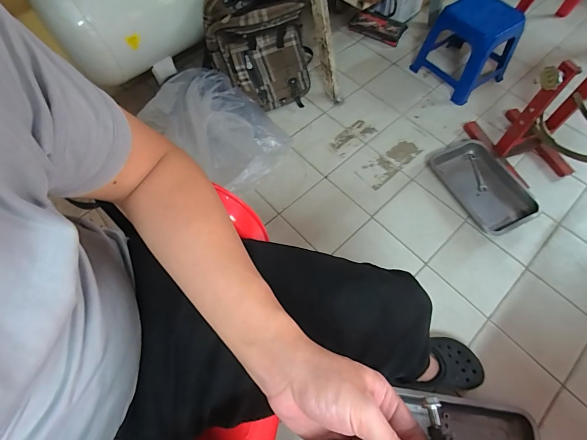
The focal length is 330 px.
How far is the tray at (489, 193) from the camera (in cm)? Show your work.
Opposite edges: (449, 145), (518, 226)
True size: about 32.7 cm
Size in the image = sqrt((518 - 449)^2 + (226 - 145)^2) = 106 px
Depth = focal length * true size / size in the image = 330 * 32.7 / 106 = 101.8 cm
